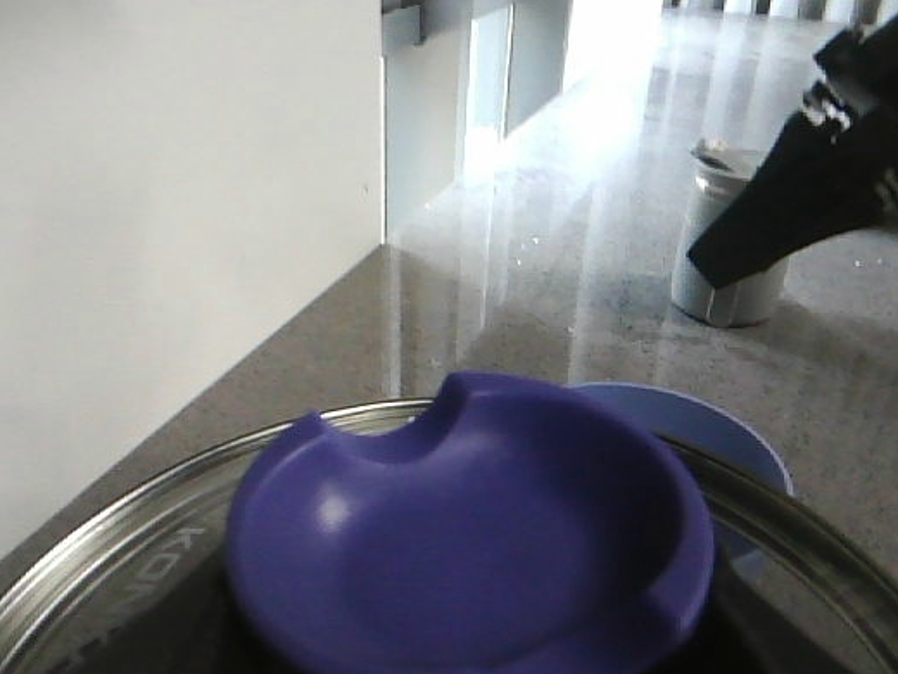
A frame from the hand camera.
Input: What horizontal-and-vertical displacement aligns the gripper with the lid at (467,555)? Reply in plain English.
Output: The offset is 0.000 m right and 0.010 m up.
